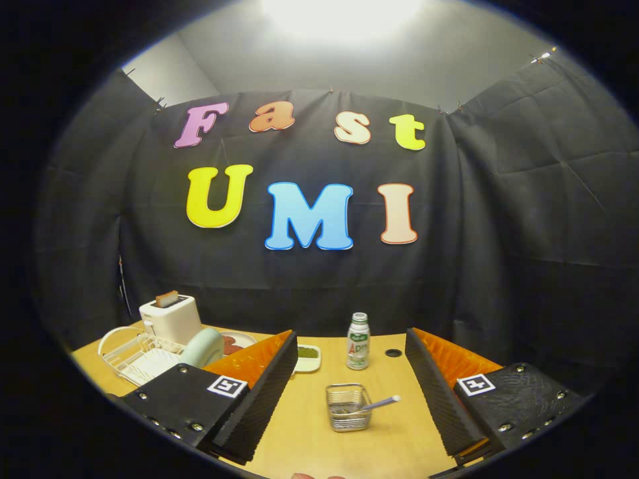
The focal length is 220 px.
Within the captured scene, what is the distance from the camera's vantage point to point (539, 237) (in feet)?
1.466

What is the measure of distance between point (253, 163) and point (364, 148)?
506 mm

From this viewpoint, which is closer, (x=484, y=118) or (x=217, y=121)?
(x=484, y=118)

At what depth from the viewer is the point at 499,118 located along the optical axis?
57.2 cm

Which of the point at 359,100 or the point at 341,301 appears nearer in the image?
the point at 341,301

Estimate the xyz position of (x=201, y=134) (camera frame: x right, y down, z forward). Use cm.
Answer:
(-64.3, -62.3, 88.0)

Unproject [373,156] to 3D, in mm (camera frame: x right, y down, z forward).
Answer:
(233, -447, 919)

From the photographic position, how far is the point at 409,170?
921mm

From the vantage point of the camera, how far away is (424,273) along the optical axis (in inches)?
34.23

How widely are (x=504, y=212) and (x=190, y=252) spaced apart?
1310mm

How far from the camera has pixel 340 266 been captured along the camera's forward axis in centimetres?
86.4

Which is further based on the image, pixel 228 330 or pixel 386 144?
pixel 386 144

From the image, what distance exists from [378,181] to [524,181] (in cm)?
63.2

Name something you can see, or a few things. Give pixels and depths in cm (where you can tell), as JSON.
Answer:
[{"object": "wooden table", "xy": [390, 446]}, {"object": "small shallow dish", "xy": [307, 362], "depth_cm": 52.5}]

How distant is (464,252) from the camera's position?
834mm

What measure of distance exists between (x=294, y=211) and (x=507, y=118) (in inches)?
42.67

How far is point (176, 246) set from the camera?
2.695ft

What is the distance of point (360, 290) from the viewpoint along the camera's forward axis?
85.8 cm
